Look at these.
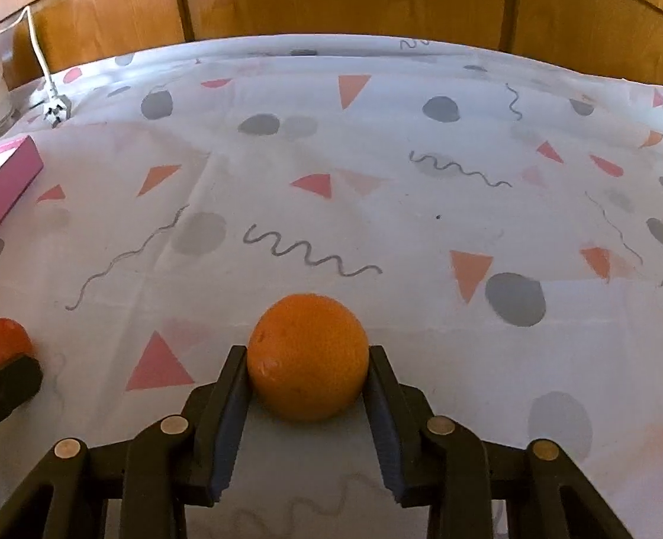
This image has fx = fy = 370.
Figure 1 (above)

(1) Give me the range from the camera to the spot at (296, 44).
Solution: Approximately 34.8 cm.
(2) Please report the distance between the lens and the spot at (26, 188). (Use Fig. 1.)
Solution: Its depth is about 20.2 cm.
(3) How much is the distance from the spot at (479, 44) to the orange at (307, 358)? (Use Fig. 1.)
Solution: Just about 42.3 cm.
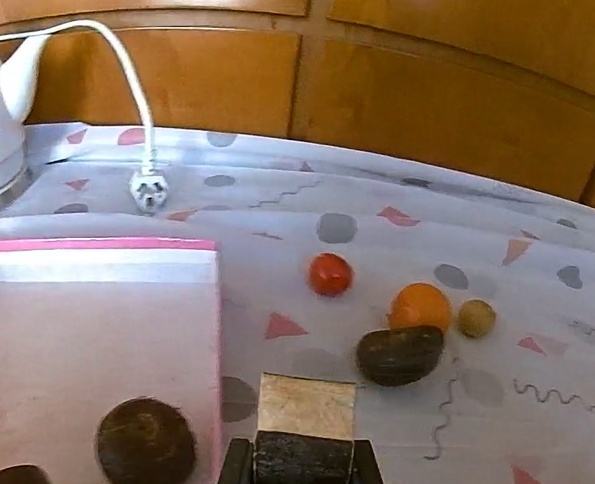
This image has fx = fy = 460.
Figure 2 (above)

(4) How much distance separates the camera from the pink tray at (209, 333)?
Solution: The pink tray at (209, 333) sits about 25.3 cm away.
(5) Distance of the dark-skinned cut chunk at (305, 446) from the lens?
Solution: Looks like 9.8 cm.
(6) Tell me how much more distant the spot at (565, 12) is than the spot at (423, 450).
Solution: Looks like 20.7 cm.
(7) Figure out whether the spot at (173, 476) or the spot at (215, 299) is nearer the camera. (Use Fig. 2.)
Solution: The spot at (173, 476), I think.
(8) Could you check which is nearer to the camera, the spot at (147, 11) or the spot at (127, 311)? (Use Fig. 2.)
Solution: The spot at (127, 311), by the look of it.
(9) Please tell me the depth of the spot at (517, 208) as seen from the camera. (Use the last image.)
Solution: About 49.4 cm from the camera.
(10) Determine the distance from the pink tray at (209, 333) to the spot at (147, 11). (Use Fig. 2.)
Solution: Around 36.1 cm.
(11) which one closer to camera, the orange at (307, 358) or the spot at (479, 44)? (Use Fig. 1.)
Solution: It looks like the orange at (307, 358) is nearer.
